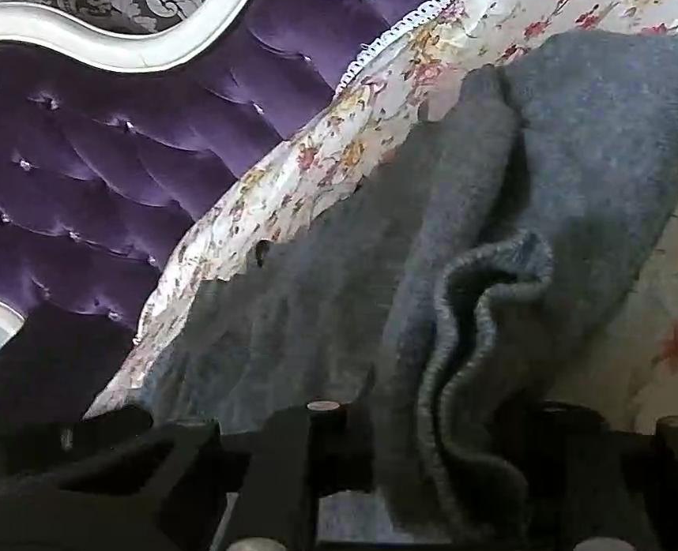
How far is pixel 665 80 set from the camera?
0.139 m

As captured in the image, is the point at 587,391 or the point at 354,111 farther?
the point at 354,111

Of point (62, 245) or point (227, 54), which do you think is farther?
point (62, 245)

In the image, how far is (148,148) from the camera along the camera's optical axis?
2.259 ft

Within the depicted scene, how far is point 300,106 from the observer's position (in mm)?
579

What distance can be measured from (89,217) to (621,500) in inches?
31.33

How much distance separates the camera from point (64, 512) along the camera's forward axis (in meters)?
0.063

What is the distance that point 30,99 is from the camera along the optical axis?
0.686 meters

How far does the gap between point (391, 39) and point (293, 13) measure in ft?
0.365

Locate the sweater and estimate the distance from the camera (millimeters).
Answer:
[585, 170], 139 millimeters

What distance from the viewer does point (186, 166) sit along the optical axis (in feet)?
2.256

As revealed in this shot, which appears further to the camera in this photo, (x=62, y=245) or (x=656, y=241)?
(x=62, y=245)

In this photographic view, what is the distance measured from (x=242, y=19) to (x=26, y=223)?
1.467ft

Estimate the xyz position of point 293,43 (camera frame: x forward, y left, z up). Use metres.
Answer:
(0.528, 0.048, 0.218)

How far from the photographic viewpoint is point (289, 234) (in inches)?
15.55

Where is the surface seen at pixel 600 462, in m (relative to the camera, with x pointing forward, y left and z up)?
(0.073, -0.035, -0.027)

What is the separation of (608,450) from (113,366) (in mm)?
798

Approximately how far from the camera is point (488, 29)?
11.96 inches
